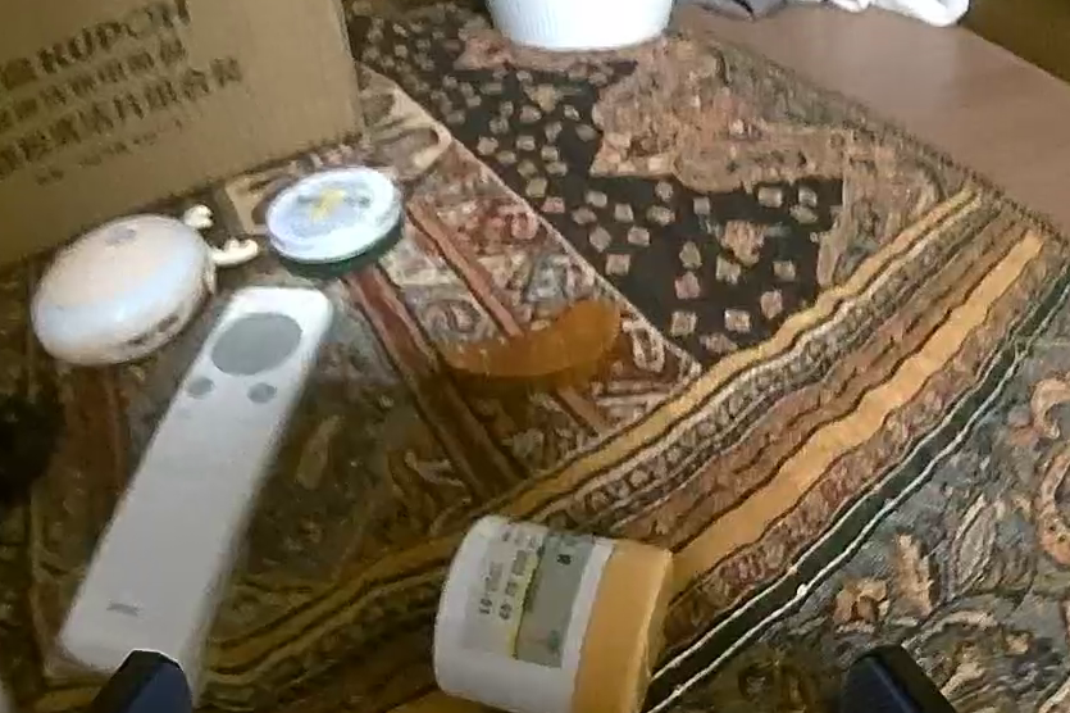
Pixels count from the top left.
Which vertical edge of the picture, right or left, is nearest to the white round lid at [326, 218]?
left

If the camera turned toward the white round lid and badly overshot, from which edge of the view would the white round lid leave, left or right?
right

